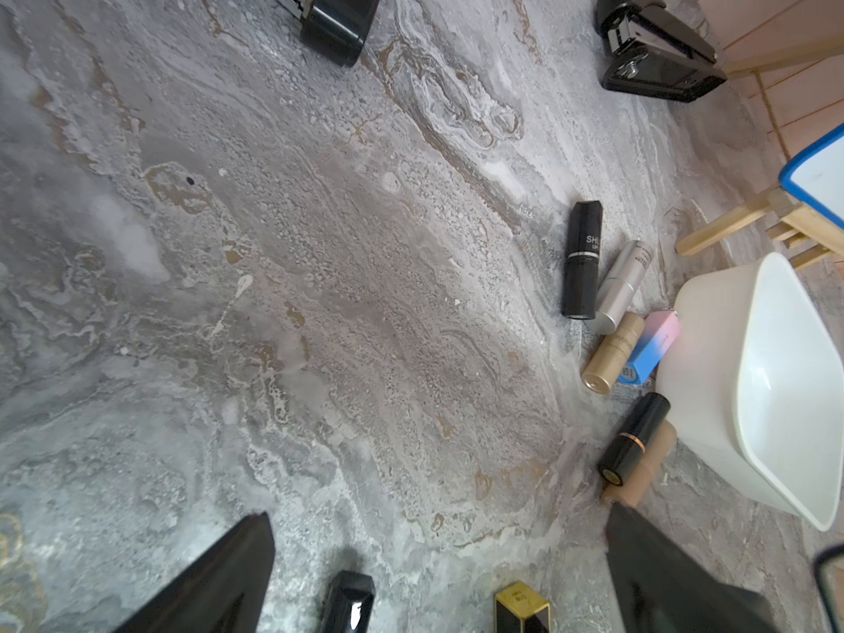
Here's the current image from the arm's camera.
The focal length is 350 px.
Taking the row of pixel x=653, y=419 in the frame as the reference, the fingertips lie below it.
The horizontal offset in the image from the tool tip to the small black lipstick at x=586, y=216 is 10.0 cm right.
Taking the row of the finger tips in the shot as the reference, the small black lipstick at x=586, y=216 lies above it.
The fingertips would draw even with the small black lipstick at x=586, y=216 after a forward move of 18.2 cm.
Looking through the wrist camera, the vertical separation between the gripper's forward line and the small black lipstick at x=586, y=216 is 4.0 cm up.
